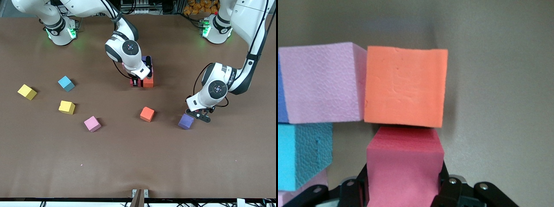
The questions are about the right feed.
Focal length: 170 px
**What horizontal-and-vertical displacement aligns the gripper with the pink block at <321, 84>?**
6.2 centimeters to the left; 7.9 centimeters up.

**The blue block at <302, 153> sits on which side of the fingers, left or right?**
Left.

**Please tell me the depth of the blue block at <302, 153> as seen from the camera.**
~14.9 centimeters.

